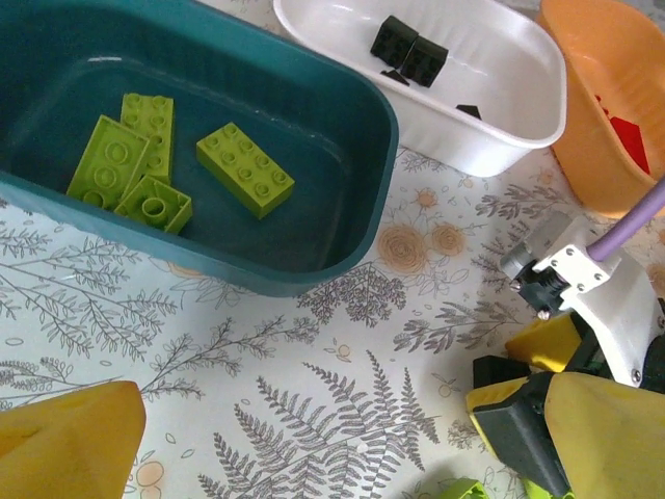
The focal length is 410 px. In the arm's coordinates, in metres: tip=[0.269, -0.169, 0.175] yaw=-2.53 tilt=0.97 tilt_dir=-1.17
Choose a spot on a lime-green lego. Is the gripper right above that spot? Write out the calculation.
Lime-green lego: at (262, 186)
Spot straight below the gripper: (262, 436)
Offset right in the picture: about -0.015 m
Offset up in the picture: about 0.150 m
Picture right, in the arm's axes = (cos(yaw), sin(yaw)) = (cos(-2.53), sin(-2.53)) = (-0.819, -0.574)
Picture up, in the arm's axes = (-sin(yaw), cos(yaw)) = (0.574, -0.819)
Move = offset right * picture right + offset up * picture up = -0.015 * (-0.819, -0.574) + 0.150 * (0.574, -0.819) = (0.098, -0.114) m
Goal = tip + move = (0.269, -0.169) + (0.098, -0.114) = (0.367, -0.283) m
Length of the move = sqrt(0.098^2 + (-0.114)^2) = 0.150 m
Lined up (within 0.02 m)? 0.150 >= 0.02, so no
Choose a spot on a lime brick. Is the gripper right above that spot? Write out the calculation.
Lime brick: at (153, 203)
Spot straight below the gripper: (262, 436)
Offset right in the picture: about -0.078 m
Offset up in the picture: about 0.126 m
Picture right, in the arm's axes = (cos(yaw), sin(yaw)) = (cos(-2.53), sin(-2.53)) = (-0.819, -0.574)
Picture up, in the arm's axes = (-sin(yaw), cos(yaw)) = (0.574, -0.819)
Move = offset right * picture right + offset up * picture up = -0.078 * (-0.819, -0.574) + 0.126 * (0.574, -0.819) = (0.136, -0.058) m
Goal = tip + move = (0.269, -0.169) + (0.136, -0.058) = (0.405, -0.227) m
Length of the move = sqrt(0.136^2 + (-0.058)^2) = 0.148 m
Lined up (within 0.02 m)? 0.148 >= 0.02, so no
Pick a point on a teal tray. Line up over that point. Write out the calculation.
Teal tray: at (73, 54)
Spot straight below the gripper: (262, 436)
Offset right in the picture: about -0.152 m
Offset up in the picture: about 0.237 m
Picture right, in the arm's axes = (cos(yaw), sin(yaw)) = (cos(-2.53), sin(-2.53)) = (-0.819, -0.574)
Picture up, in the arm's axes = (-sin(yaw), cos(yaw)) = (0.574, -0.819)
Move = offset right * picture right + offset up * picture up = -0.152 * (-0.819, -0.574) + 0.237 * (0.574, -0.819) = (0.261, -0.107) m
Goal = tip + move = (0.269, -0.169) + (0.261, -0.107) = (0.530, -0.276) m
Length of the move = sqrt(0.261^2 + (-0.107)^2) = 0.282 m
Lined up already (within 0.02 m)? 0.282 >= 0.02, so no
